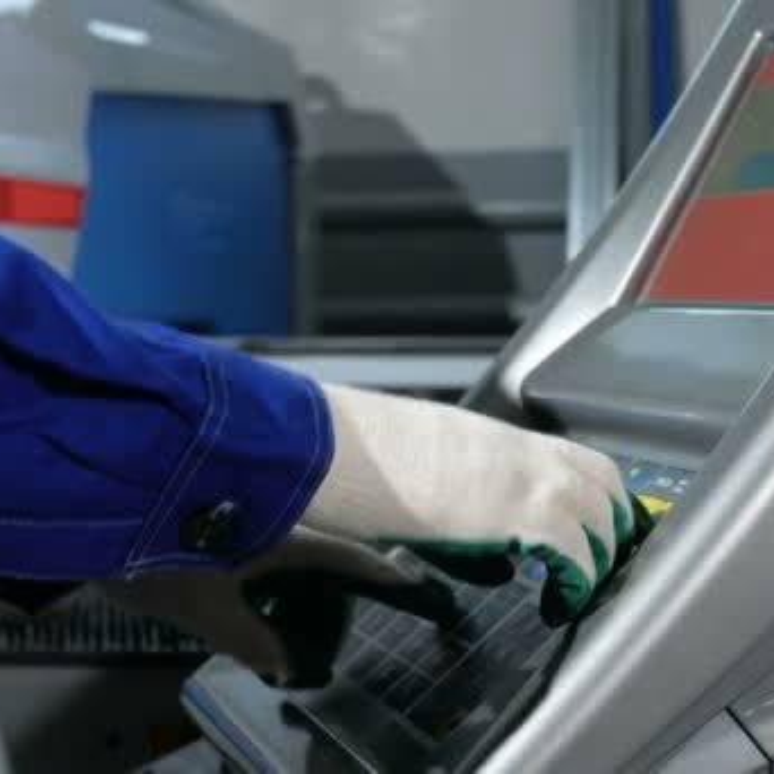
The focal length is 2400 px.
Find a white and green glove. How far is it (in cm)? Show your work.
Location: (474, 494)
Edges: (338, 453), (628, 544)
Span in pixels = sqrt((628 - 338)^2 + (544 - 453)^2) = 304 px
Physical span ≈ 16.0 cm
Distance = focal length * physical span / span in pixels = 2400 * 16.0 / 304 = 126.3 cm
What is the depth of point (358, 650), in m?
1.41
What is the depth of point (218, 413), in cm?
119.7
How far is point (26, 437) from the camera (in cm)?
117.2
